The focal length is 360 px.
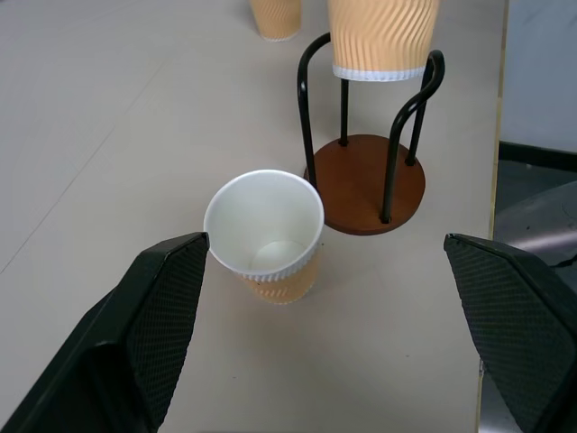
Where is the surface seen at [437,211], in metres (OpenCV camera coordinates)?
(0.120, -0.005, 0.284)

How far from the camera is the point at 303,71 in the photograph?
0.728ft

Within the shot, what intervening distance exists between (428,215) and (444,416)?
14.3 centimetres

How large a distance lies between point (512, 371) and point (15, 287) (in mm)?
356

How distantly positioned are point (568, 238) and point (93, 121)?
0.574 m

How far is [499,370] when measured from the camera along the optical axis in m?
0.079

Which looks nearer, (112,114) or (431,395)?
(431,395)

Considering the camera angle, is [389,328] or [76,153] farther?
[76,153]

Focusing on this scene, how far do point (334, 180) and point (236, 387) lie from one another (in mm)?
176

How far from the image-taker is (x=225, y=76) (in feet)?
1.340

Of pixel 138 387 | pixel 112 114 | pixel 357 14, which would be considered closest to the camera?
pixel 138 387

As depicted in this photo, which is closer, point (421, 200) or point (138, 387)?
point (138, 387)

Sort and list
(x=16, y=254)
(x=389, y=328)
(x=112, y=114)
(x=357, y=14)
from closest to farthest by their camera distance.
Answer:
(x=357, y=14)
(x=389, y=328)
(x=16, y=254)
(x=112, y=114)

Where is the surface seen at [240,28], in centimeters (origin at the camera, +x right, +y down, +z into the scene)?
(-6.1, -24.2, 45.1)

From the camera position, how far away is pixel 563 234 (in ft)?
1.400

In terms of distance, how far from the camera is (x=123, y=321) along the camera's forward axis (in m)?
0.060

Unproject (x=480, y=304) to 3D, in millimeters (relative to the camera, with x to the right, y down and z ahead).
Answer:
(47, 22, 87)

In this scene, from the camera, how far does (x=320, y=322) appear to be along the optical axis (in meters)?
0.247

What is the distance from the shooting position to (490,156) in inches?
12.00

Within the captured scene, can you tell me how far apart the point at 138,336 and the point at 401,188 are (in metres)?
0.262

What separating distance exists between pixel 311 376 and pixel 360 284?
0.073 meters

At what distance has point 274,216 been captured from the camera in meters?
0.247

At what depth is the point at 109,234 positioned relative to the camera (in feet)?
1.016
